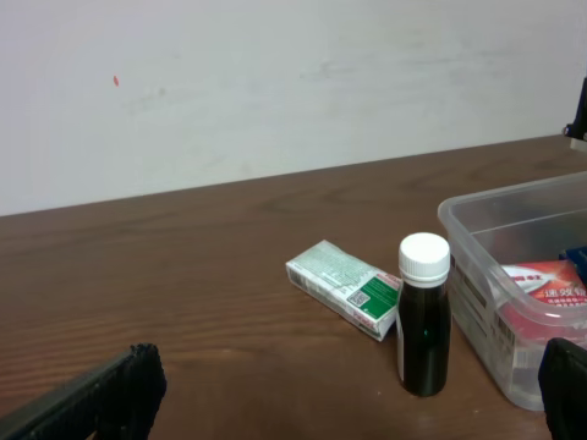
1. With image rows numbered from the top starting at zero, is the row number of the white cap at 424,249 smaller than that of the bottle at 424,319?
Yes.
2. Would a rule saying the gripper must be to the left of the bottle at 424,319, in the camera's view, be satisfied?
Yes.
